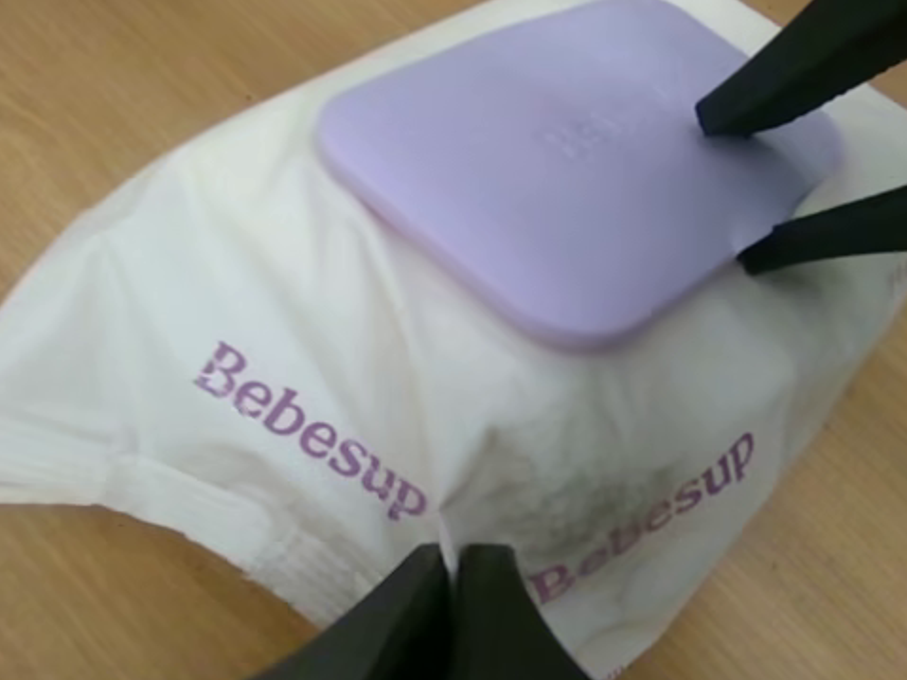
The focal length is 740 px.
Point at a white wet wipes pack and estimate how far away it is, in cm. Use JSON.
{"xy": [230, 362], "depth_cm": 12.4}
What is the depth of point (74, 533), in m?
0.15
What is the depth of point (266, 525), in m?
0.13
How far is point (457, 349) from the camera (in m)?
0.12
